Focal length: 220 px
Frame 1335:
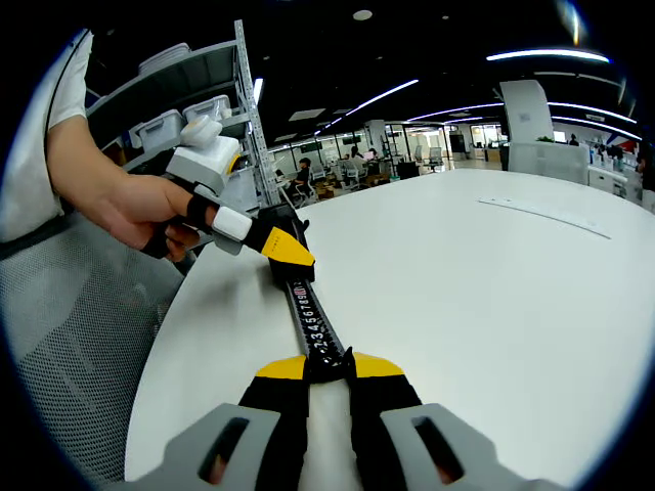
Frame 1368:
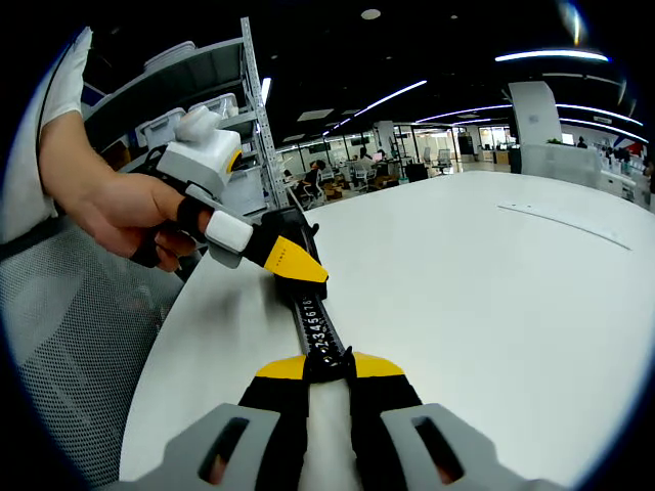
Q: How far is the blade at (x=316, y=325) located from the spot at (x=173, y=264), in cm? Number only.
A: 15.3
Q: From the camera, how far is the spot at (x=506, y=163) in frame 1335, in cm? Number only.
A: 342.4
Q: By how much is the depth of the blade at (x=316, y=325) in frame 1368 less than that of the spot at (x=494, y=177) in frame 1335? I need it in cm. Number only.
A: 41.8
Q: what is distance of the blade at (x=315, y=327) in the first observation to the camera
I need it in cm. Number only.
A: 14.3
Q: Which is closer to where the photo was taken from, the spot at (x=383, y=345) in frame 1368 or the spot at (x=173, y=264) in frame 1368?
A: spot at (x=383, y=345) in frame 1368
